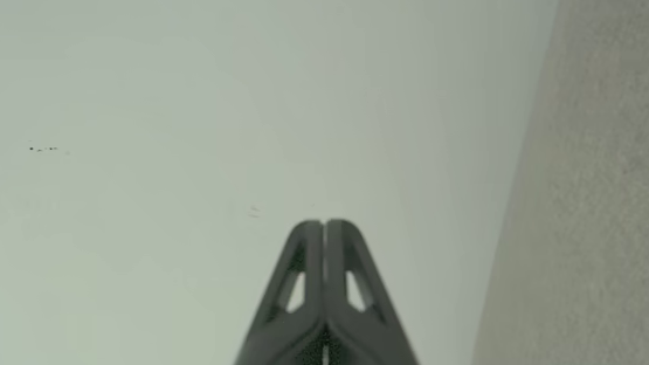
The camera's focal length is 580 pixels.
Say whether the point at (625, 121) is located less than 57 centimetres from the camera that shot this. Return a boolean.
true
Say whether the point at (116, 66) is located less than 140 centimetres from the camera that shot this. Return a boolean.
true
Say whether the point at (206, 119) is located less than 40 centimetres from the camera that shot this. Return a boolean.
false
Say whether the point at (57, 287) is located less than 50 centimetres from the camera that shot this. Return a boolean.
false
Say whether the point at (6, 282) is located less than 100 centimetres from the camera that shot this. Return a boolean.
true
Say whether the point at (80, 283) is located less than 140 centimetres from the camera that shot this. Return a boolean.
true
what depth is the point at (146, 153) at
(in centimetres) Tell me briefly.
Roughly 61.8 centimetres.
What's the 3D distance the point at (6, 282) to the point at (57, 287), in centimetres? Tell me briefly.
6.2 centimetres
